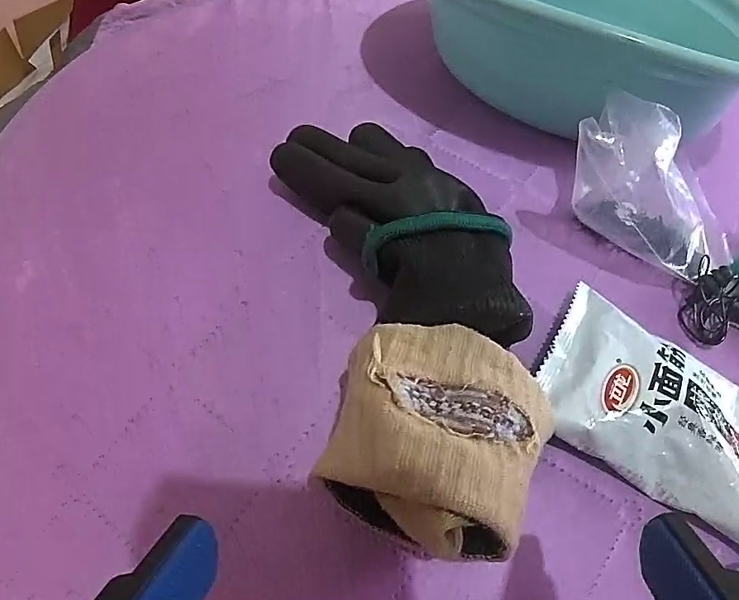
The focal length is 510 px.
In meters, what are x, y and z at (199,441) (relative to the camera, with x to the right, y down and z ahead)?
(-0.064, 0.051, 0.176)

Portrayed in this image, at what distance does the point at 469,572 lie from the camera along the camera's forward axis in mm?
150

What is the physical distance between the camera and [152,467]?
17.0 centimetres

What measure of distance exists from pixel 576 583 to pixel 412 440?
0.084 meters

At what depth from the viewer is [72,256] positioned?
0.228 metres

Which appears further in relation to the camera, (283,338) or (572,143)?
(572,143)

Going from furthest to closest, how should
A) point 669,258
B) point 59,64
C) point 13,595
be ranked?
point 59,64, point 669,258, point 13,595

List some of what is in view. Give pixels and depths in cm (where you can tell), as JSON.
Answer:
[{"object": "tan rolled sock", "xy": [435, 442], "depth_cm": 13.4}, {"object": "clear zip bag", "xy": [637, 182]}, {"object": "purple quilted table", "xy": [104, 314], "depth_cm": 20.8}, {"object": "white snack packet", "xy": [683, 417], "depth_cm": 15.7}, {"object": "black glove", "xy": [410, 231], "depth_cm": 17.9}]

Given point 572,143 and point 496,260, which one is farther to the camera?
point 572,143

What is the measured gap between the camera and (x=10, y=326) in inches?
8.05

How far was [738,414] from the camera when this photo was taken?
0.169 meters

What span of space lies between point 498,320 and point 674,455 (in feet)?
0.274

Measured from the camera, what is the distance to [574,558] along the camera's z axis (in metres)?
0.150

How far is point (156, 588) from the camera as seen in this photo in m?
0.077

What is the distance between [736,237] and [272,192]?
0.260 m

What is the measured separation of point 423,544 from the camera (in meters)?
0.132

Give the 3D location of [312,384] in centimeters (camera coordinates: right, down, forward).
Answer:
(-2.2, 3.2, 19.0)

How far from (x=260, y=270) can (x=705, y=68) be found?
223 millimetres
